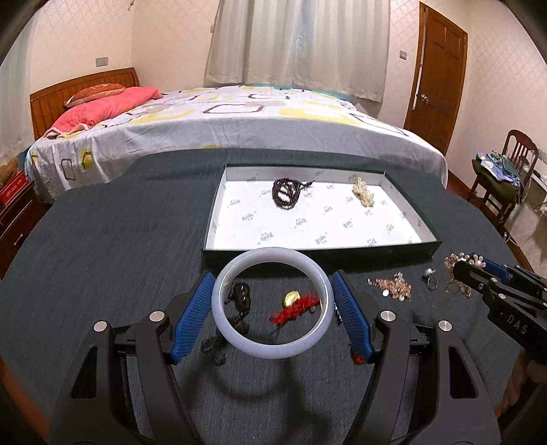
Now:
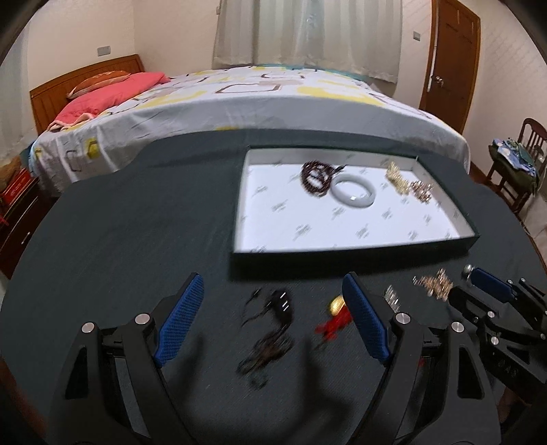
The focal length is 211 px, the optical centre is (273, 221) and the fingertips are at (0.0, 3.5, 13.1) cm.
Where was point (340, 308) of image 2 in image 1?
[292, 302]
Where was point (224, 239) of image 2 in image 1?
[198, 243]
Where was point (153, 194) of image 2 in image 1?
[141, 204]
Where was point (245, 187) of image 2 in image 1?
[221, 200]
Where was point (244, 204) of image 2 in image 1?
[218, 214]
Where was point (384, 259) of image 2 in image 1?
[337, 261]
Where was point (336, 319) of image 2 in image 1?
[287, 311]
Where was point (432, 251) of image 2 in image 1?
[390, 257]
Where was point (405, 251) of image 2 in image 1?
[362, 255]
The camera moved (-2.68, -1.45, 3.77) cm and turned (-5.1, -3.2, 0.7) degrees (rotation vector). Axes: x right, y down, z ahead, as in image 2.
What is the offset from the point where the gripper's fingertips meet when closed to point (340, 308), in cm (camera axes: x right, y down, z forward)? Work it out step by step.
Match in image 1: (292, 302)
Lens distortion: too large to triangulate
Estimated depth ≈ 16.8 cm
Right of the camera ≈ 5.9 cm
Down from the camera ≈ 7.7 cm
From the fingertips = (right, down, depth) - fingertips = (5.9, 7.7, 16.8) - (0.0, 3.5, 13.1) = (5.9, 4.2, 3.7) cm
Is that point where the fingertips would close? no
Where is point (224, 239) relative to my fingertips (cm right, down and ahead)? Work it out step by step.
Match in image 1: (198, 243)
Lens distortion: small
Corrected for the turn = (198, 243) rotated by (5.1, 3.2, -0.7) degrees = (212, 225)
Parallax in y = 225 - 239 = -14 px
Pixels from centre = 225 - 221 = 4 px
Depth = (focal length * move down - pixels from centre * move ahead) / parallax = (211 * (-1.45) - 4 * 3.77) / (-14) = (-305.95 - 15.08) / (-14) = -321.03 / (-14) = 22.9 cm
Right of the camera ≈ -5.5 cm
Down from the camera ≈ 2.0 cm
From the fingertips = (right, down, depth) - fingertips = (-5.5, 2.0, 22.9) - (0.0, 3.5, 13.1) = (-5.5, -1.5, 9.8) cm
Is that point where the fingertips would close? no
